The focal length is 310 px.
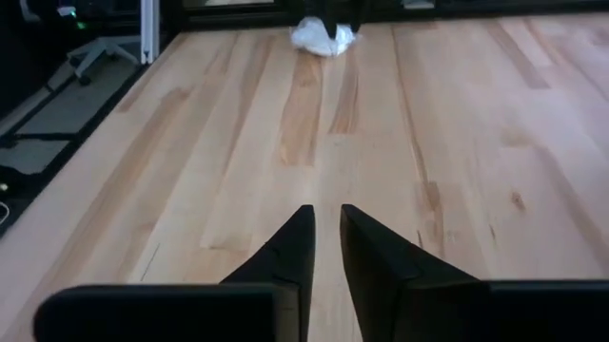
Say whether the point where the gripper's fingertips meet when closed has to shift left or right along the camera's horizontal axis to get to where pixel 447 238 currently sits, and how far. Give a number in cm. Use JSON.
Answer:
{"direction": "right", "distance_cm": 10.0}

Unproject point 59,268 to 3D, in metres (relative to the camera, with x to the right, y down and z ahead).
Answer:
(-0.197, 0.080, 0.247)

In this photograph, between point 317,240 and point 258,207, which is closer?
point 317,240

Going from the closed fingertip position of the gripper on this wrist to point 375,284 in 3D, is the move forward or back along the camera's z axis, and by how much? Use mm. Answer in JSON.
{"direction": "back", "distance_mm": 39}

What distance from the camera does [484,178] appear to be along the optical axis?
0.892 feet

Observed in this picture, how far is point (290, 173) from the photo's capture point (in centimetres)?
29.7

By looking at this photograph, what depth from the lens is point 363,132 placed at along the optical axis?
12.92 inches

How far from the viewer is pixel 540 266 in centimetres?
21.5

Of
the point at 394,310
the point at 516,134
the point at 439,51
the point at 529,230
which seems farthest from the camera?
the point at 439,51

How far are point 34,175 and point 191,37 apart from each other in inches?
13.16

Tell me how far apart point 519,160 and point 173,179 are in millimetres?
328

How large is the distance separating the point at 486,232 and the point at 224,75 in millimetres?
371

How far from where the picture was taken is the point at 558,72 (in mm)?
370

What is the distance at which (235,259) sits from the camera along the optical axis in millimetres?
240

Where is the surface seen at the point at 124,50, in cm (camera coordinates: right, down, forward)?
(-139.6, -92.6, 240.0)

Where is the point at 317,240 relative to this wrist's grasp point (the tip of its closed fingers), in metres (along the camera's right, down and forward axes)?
(0.001, 0.038, 0.136)

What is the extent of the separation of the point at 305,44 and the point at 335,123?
16.7 centimetres

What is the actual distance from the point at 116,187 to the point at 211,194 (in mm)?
101

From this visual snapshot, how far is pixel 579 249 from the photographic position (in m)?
0.221

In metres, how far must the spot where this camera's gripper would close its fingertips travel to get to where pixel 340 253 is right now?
0.136

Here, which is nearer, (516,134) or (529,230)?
(529,230)

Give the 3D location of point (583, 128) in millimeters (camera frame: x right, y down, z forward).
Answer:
(278, -40, 303)

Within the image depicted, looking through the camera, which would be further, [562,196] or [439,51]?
[439,51]

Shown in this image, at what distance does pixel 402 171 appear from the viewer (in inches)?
11.25

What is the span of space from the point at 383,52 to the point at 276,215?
12.01 inches

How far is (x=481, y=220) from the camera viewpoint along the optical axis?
243 mm

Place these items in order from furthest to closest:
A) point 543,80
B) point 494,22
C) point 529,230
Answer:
point 494,22 → point 543,80 → point 529,230
